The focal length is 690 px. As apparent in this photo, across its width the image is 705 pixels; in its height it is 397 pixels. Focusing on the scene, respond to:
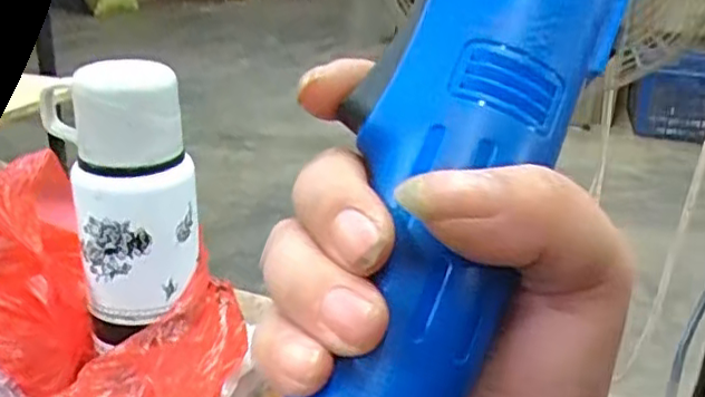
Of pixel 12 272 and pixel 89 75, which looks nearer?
pixel 89 75

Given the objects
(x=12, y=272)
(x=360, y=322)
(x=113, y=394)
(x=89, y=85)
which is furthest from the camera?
(x=12, y=272)

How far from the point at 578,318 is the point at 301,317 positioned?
0.189 ft

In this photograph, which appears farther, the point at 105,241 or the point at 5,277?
the point at 5,277

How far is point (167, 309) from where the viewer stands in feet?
1.417

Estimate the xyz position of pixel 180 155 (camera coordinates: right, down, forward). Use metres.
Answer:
(-0.104, -0.026, 0.417)

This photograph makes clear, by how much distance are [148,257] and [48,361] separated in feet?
0.370

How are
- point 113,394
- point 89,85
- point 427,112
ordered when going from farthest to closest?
point 113,394 → point 89,85 → point 427,112

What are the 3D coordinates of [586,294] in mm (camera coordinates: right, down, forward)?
(48, 20, 143)

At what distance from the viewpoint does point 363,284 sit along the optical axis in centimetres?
13.8

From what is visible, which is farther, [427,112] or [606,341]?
[427,112]

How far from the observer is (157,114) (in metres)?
0.403

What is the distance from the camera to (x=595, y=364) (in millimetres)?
146

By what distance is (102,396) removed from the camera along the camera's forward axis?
41.7 centimetres

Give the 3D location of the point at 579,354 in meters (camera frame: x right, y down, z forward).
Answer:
(0.048, 0.033, 0.146)

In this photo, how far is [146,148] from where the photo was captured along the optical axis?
0.405m

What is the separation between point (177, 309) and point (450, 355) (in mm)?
319

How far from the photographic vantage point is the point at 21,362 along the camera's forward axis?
455mm

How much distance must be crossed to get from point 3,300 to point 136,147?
0.176m

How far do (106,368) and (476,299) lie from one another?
0.340 metres

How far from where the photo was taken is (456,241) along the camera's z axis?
13.2cm

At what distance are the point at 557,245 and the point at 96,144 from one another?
12.74 inches

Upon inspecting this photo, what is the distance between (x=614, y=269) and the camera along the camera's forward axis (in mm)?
140
